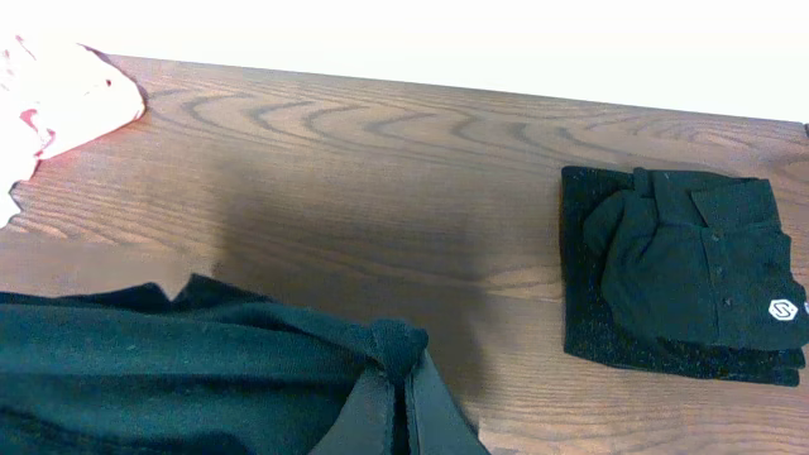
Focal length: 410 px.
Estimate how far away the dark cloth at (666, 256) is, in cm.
46.7
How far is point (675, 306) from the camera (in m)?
0.452
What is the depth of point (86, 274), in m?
0.559
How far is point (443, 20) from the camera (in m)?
0.579
